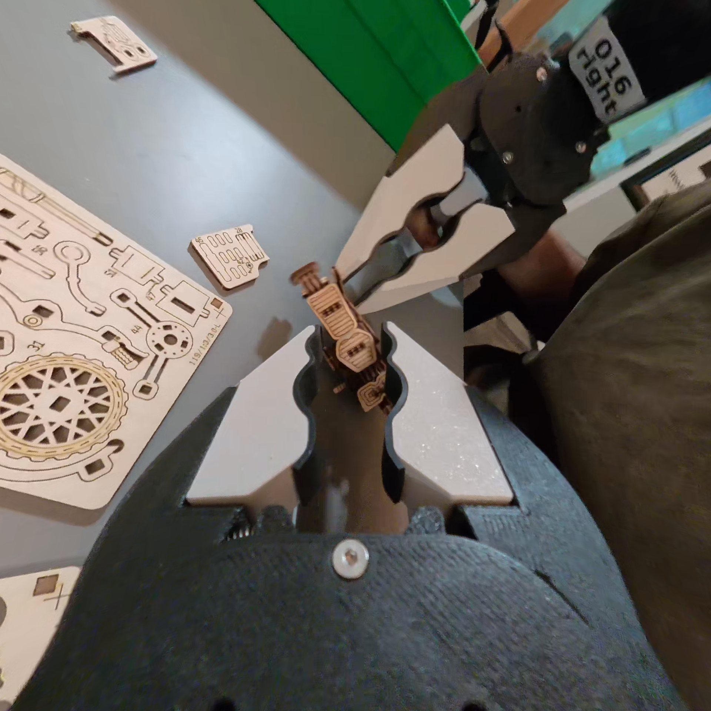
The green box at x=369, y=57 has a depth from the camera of 25.9 cm.
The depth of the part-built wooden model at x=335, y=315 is 13.5 cm.
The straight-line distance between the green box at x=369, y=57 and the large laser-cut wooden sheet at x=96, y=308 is 30.5 cm.
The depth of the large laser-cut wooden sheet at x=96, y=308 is 10.8 cm.
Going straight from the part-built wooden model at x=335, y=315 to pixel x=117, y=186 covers 10.8 cm.
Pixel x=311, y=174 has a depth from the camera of 22.0 cm.
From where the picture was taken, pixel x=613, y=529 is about 16.9 cm away.
